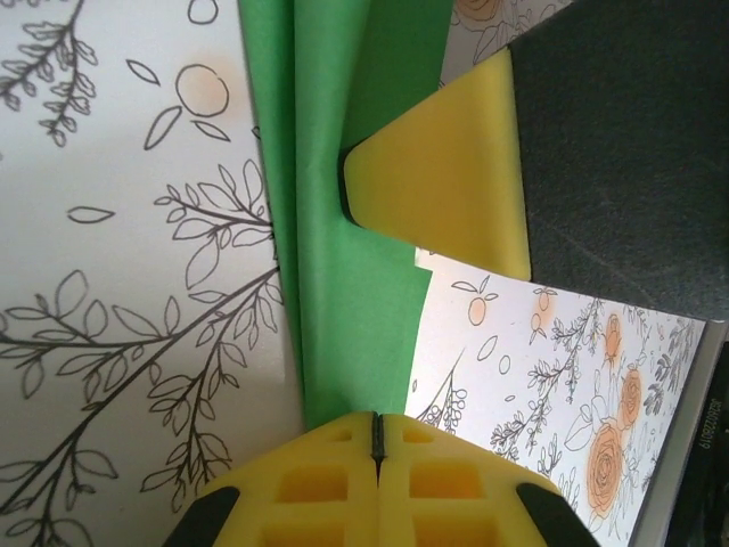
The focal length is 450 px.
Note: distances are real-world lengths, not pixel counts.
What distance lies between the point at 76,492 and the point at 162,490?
1.2 centimetres

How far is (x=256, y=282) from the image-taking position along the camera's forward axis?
82 mm

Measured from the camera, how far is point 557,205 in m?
0.067

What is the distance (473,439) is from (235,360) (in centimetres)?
7.9

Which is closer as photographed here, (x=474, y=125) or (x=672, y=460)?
(x=474, y=125)

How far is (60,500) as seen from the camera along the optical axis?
6.1cm

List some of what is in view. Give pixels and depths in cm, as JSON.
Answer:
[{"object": "folded green paper", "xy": [342, 227], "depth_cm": 9.3}]

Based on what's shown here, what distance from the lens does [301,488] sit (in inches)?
2.81

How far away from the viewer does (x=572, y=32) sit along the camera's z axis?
0.199 feet

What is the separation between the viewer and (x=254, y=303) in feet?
0.267

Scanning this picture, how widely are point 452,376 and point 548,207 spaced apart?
65 millimetres

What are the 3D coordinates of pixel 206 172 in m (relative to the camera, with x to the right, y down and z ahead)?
(-0.028, -0.017, 0.076)

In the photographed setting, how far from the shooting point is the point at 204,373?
0.246 ft

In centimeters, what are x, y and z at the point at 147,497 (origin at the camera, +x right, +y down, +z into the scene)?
(-3.5, 3.5, 6.9)

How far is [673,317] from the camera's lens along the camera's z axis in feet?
0.867

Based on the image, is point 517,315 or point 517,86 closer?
point 517,86

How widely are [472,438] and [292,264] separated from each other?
0.254 ft

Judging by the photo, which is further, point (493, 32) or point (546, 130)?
point (493, 32)
